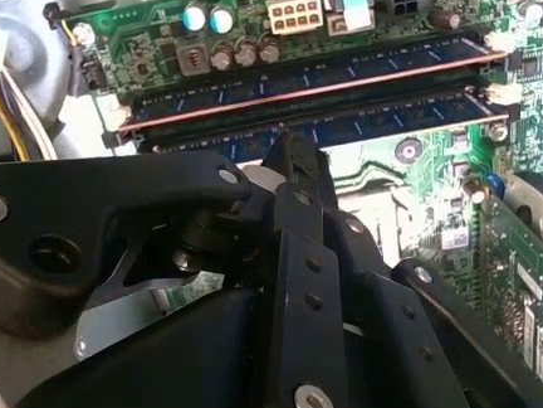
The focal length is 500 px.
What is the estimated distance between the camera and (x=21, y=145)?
0.207m

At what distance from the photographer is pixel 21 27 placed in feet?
0.634

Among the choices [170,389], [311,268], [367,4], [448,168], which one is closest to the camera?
[170,389]

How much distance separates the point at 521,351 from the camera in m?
0.216

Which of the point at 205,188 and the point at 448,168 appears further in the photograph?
the point at 448,168

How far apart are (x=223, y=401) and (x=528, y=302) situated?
16.8 centimetres

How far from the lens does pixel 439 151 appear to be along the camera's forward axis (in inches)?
8.47

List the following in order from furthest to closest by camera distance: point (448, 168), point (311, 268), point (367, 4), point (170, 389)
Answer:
point (448, 168)
point (367, 4)
point (311, 268)
point (170, 389)

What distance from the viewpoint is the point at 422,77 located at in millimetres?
186

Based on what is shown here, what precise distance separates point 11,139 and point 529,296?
8.73 inches

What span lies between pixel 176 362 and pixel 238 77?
0.136 m

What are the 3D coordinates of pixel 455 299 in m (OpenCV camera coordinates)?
(0.041, 0.021, 0.111)

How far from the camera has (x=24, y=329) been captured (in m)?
0.067

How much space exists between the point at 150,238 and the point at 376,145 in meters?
0.134

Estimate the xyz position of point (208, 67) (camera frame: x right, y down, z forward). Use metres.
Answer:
(-0.024, -0.051, 0.183)

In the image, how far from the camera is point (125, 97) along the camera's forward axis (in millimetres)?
198

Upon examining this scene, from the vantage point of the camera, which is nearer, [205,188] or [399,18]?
[205,188]

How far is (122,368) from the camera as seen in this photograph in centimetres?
6.5

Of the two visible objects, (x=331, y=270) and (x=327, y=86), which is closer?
(x=331, y=270)

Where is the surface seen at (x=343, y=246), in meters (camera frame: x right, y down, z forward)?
(0.017, 0.010, 0.114)

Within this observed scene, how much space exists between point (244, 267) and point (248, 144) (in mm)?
86

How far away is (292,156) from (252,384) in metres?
0.081

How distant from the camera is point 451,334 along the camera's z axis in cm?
10.3
